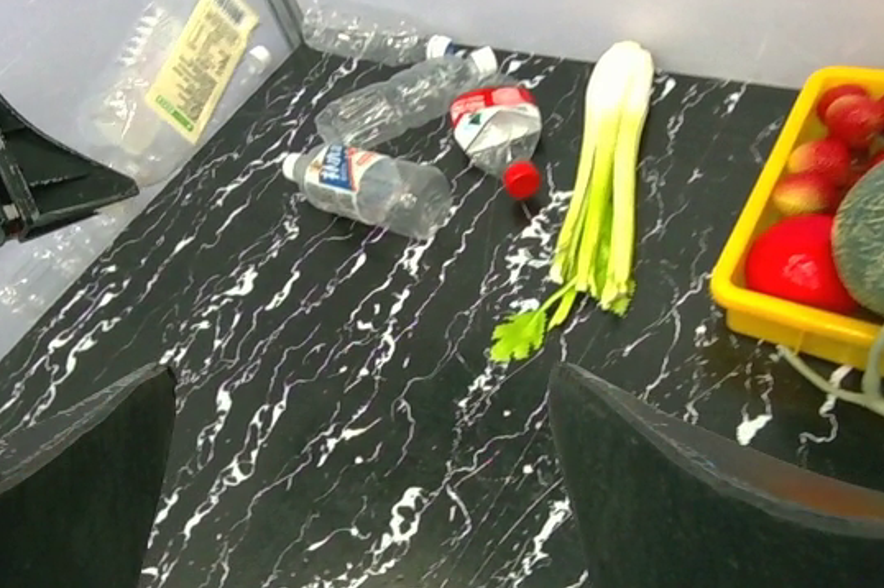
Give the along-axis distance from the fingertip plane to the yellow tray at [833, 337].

162 millimetres

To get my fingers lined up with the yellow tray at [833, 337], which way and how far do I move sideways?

299 millimetres to the right

